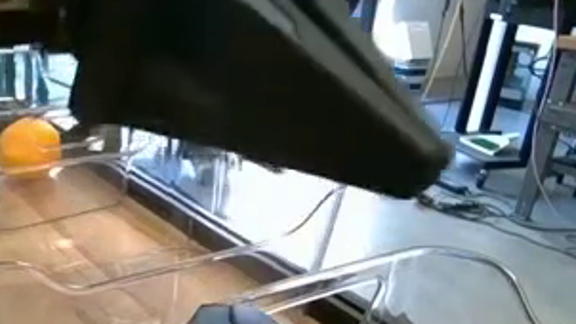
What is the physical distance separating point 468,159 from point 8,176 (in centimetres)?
345.9

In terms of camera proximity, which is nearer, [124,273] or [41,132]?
[124,273]

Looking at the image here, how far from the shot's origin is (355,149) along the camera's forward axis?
134 millimetres

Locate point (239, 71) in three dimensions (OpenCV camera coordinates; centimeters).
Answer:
(-1.1, -1.9, 13.4)

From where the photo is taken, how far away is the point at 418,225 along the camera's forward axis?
3045mm

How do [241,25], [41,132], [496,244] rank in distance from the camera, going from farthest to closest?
[496,244] > [41,132] > [241,25]

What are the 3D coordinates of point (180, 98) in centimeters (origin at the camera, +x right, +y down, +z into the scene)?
(-2.5, -1.4, 14.0)

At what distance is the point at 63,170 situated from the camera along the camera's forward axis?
2.057 ft

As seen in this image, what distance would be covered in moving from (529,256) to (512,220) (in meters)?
0.393

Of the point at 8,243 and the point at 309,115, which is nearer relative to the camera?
the point at 309,115

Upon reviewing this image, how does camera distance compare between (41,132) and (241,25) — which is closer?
(241,25)

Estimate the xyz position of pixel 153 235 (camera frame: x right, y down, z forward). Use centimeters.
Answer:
(-11.5, 6.2, 51.6)

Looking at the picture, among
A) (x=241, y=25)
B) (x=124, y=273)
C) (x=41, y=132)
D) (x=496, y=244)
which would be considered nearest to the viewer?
(x=241, y=25)

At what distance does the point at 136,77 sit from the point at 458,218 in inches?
126.91

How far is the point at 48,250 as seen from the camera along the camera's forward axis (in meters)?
0.464

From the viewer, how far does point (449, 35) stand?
241.91 inches

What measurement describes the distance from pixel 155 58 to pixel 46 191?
0.482 m

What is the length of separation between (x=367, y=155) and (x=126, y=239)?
40.3 centimetres

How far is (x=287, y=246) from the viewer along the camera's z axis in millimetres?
516

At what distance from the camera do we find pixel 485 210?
11.017 ft

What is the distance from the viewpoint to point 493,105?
429.2 centimetres

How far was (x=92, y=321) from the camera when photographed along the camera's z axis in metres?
0.383

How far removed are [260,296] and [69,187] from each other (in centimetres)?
27.2
